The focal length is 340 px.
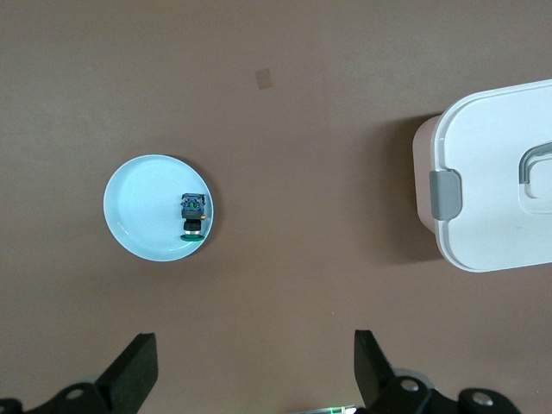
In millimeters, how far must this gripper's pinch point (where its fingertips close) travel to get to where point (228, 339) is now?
516

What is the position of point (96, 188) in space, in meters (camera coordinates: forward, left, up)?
(0.573, 0.315, 0.038)

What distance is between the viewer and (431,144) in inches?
16.78

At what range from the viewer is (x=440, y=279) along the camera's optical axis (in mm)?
617

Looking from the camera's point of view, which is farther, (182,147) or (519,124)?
(182,147)

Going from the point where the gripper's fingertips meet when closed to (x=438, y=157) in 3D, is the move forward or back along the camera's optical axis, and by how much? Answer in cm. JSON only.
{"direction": "forward", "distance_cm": 26.0}

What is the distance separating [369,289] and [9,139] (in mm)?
677

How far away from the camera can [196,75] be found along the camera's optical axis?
0.535 metres

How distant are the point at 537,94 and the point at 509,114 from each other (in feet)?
0.123

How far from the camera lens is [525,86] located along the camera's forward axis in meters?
0.398

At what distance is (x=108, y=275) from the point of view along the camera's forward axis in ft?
1.994

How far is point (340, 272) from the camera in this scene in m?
0.612

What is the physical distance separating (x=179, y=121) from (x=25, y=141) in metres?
0.263

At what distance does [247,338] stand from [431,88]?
21.70 inches

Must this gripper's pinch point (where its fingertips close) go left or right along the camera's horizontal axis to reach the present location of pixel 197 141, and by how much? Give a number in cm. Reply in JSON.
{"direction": "left", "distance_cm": 12.6}

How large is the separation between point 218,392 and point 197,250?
30.1 cm

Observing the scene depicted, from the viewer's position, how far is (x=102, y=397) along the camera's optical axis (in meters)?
0.106

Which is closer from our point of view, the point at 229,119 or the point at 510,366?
the point at 229,119

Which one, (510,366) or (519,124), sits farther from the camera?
(510,366)

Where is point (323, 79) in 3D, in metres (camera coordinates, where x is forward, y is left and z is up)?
(0.539, -0.071, 0.212)

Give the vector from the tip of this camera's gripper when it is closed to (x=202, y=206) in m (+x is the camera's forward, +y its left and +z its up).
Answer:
(0.391, 0.117, 0.069)

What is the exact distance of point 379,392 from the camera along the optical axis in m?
0.112

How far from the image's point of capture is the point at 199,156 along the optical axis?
56.3 centimetres

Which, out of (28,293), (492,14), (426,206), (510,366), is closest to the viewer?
(426,206)

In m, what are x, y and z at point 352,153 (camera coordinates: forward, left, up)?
(0.565, -0.124, 0.097)

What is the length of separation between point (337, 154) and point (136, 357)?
1.598 ft

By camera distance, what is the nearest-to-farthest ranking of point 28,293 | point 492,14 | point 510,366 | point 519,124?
point 519,124, point 492,14, point 28,293, point 510,366
